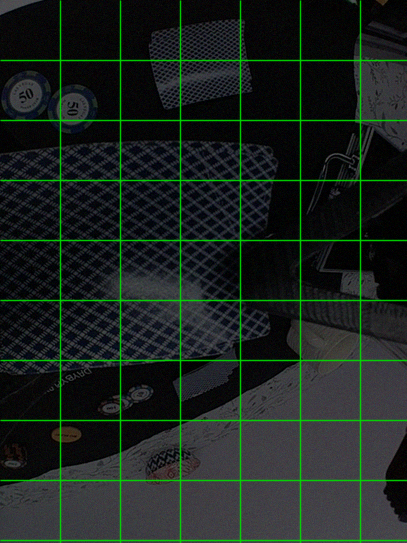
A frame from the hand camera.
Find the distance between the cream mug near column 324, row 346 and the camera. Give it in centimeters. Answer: It's 39.7 cm away.
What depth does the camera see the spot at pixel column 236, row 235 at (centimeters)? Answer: 8.4 cm or so.
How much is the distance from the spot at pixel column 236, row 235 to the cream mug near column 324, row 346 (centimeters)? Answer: About 37.6 cm.
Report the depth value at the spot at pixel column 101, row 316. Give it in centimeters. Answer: 7.4 cm from the camera.
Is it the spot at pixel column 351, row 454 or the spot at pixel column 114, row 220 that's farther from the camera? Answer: The spot at pixel column 351, row 454 is farther.
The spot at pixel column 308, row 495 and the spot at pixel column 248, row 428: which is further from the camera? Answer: It would be the spot at pixel column 248, row 428.
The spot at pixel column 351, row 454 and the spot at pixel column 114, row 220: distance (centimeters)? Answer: Roughly 70.4 cm.
